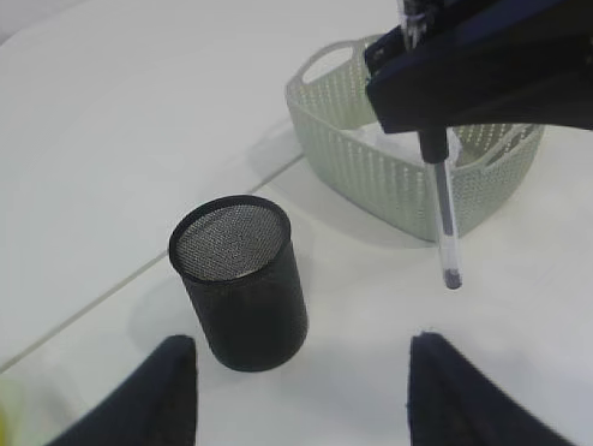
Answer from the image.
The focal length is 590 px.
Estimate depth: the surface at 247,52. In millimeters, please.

786

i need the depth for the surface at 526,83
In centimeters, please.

18.1

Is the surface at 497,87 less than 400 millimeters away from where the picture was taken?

yep

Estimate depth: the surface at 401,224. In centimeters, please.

50.3

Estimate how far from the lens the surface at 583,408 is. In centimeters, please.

38.1

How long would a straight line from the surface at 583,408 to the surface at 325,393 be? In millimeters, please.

165

